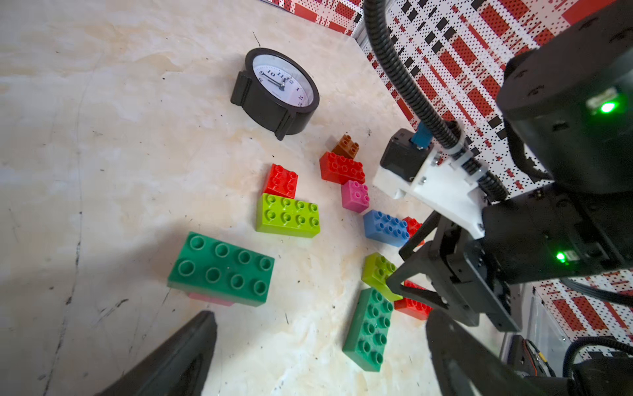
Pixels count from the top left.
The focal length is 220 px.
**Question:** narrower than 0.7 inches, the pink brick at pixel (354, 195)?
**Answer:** No

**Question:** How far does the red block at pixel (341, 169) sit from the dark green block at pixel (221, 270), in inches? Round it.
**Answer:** 8

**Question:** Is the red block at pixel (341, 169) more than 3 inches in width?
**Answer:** No

